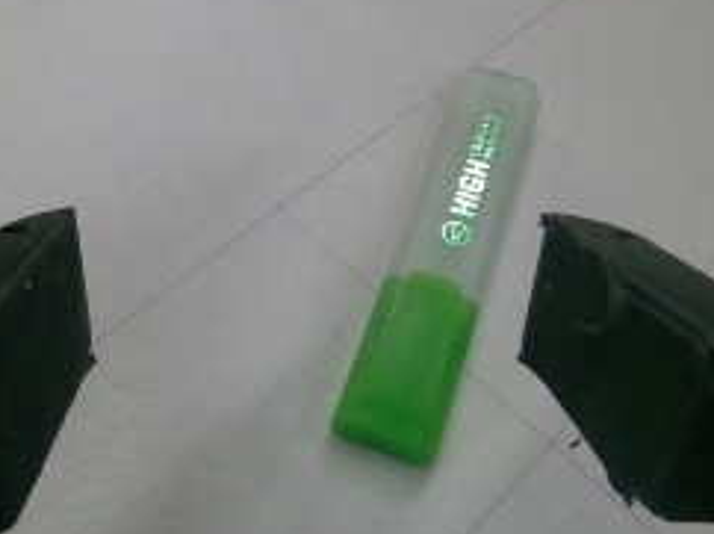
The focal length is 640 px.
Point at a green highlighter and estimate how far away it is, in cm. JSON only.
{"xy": [441, 275], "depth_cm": 15.7}
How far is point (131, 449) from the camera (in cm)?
14.7
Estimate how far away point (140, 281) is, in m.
0.169
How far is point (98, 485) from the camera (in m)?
0.143
